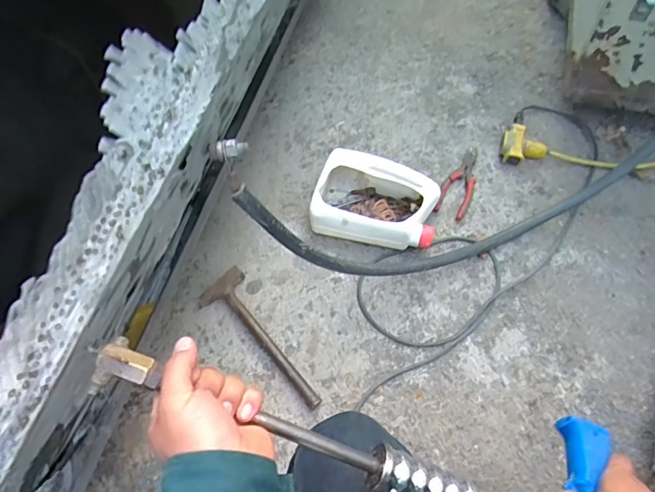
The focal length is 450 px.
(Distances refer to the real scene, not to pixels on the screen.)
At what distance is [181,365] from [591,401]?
2.167 feet

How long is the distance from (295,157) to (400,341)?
456 mm

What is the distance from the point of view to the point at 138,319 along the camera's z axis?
48.7 cm

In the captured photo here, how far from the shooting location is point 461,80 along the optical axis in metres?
1.039

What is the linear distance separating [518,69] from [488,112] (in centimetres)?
16.0

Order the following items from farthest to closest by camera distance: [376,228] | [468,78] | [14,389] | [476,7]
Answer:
[476,7] > [468,78] > [376,228] > [14,389]

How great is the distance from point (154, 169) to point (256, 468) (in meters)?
0.269

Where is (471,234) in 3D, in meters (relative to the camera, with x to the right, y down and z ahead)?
(0.284, -0.022, 0.861)

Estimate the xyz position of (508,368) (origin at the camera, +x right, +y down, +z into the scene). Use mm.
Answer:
(307, 206, 737)

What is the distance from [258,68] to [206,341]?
475 mm

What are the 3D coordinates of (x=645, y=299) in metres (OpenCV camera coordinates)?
(0.578, 0.098, 0.777)

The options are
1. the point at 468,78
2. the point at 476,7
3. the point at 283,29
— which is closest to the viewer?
the point at 283,29

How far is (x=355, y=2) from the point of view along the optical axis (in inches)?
47.23

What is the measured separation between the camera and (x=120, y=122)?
0.376 meters

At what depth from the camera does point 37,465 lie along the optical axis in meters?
0.364

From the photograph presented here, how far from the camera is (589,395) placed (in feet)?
2.310

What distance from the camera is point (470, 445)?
2.268 feet

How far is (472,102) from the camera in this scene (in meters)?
1.005

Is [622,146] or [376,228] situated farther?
[622,146]

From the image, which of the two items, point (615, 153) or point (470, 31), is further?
point (470, 31)

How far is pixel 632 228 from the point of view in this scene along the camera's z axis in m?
0.844

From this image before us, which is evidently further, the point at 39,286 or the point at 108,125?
the point at 108,125

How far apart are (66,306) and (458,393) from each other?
59.6cm
